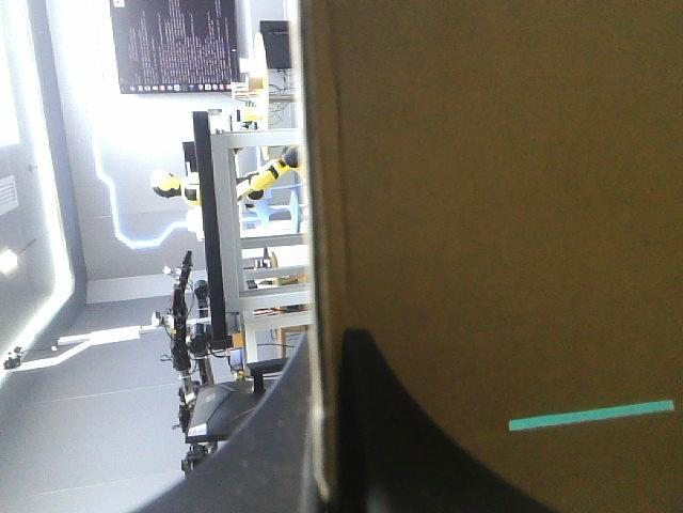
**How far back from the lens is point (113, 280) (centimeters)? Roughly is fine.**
About 554 cm.

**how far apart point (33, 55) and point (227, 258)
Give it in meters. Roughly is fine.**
Just about 3.99 m.

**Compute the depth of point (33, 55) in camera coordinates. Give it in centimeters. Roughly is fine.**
The camera is 473 cm from point (33, 55).

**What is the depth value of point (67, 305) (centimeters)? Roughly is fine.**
521 cm or so.

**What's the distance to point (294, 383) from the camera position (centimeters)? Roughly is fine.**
Around 9 cm.

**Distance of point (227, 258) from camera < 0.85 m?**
no

